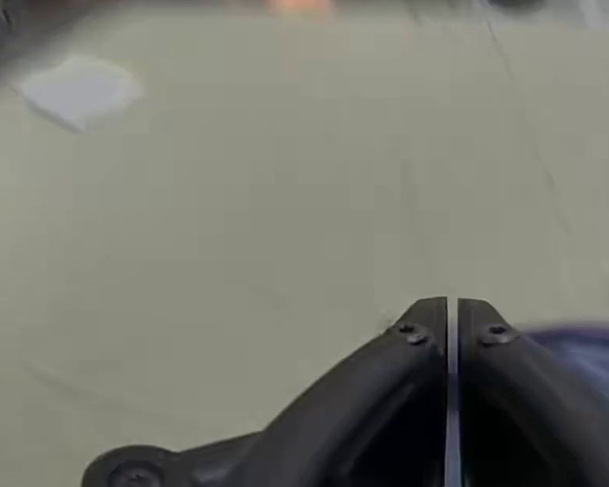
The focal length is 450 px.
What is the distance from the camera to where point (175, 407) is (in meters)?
0.324

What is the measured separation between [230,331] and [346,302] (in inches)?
3.83

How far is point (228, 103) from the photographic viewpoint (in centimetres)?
63.2

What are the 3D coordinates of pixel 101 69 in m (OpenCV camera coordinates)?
(-0.407, -0.291, 0.776)

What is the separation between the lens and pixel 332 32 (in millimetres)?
815

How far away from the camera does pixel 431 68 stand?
65.3 centimetres

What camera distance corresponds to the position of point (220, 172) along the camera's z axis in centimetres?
51.4

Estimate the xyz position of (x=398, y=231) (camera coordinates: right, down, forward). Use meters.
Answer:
(0.087, -0.010, 0.416)

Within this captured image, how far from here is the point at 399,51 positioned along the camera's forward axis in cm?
71.5

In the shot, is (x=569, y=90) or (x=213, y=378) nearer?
(x=213, y=378)

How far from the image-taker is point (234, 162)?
0.524 meters

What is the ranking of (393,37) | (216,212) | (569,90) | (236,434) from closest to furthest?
1. (236,434)
2. (216,212)
3. (569,90)
4. (393,37)

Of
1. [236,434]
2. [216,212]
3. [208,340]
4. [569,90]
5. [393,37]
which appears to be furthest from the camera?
[393,37]

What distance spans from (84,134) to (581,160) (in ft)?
2.180

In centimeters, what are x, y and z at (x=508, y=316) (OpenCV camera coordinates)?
(15.6, 6.5, 33.2)

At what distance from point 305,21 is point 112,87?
0.438m

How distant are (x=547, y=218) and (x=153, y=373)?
0.379 meters

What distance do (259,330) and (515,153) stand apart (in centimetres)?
34.6

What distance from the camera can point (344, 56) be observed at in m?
0.721

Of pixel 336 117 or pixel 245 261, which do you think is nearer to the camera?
pixel 245 261

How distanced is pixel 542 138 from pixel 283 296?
365 millimetres

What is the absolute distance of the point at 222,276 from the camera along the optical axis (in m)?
0.406

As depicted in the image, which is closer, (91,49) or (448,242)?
(448,242)
